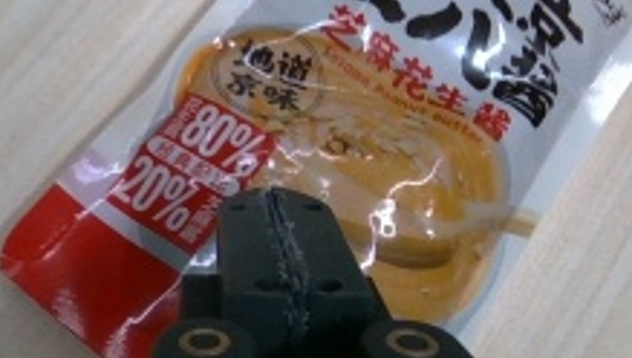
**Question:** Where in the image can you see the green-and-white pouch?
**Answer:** Green-and-white pouch not found.

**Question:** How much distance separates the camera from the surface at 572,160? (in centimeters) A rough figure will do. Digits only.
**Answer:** 16

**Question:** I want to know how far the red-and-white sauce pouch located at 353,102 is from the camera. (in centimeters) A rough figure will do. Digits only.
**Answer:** 14

